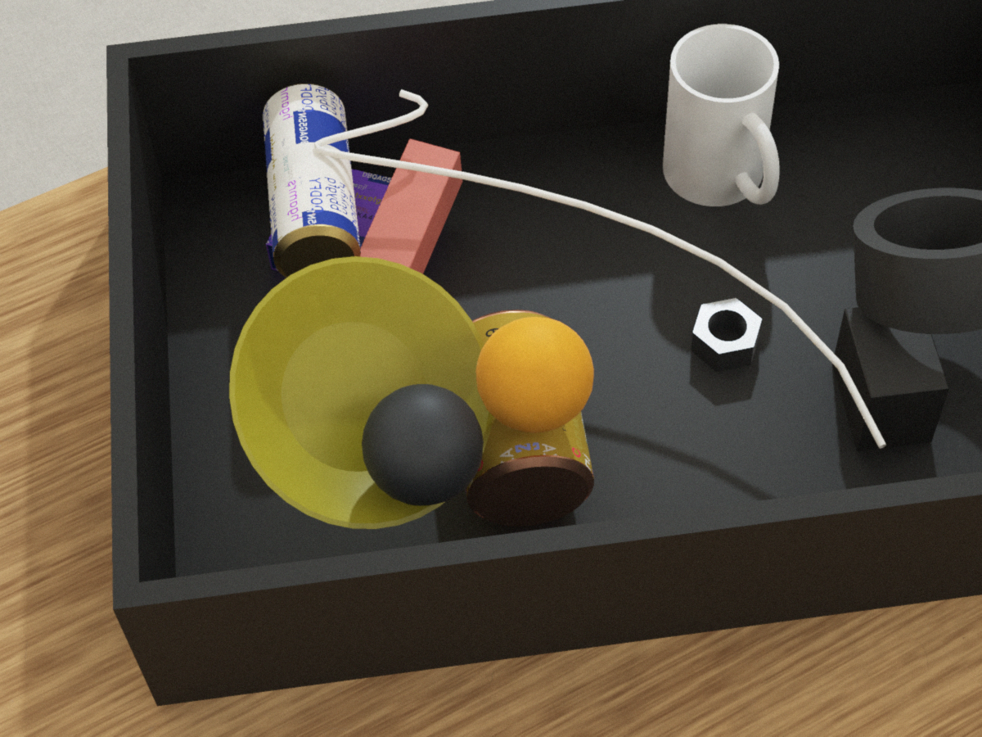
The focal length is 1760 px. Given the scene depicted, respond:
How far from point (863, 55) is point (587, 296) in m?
0.26

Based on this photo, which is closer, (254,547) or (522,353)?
(522,353)

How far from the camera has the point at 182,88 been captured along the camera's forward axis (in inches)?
44.81

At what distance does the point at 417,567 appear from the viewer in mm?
900

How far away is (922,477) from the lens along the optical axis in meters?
1.06

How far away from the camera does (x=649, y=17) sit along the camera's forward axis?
1.14m

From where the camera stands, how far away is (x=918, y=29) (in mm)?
1184

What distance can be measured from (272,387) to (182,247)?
0.23 metres

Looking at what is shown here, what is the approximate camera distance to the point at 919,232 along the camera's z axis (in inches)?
42.47

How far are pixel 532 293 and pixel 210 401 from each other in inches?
8.55

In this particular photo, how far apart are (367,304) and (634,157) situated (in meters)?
0.28

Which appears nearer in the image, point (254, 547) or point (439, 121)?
point (254, 547)

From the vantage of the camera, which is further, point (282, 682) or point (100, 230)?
point (100, 230)

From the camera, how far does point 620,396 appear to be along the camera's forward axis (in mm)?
1095

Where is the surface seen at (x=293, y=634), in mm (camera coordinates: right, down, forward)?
(-105, 142, 941)

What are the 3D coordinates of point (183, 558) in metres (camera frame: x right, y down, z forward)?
(-0.181, 0.112, 1.040)

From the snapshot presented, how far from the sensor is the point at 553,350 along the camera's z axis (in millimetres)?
950
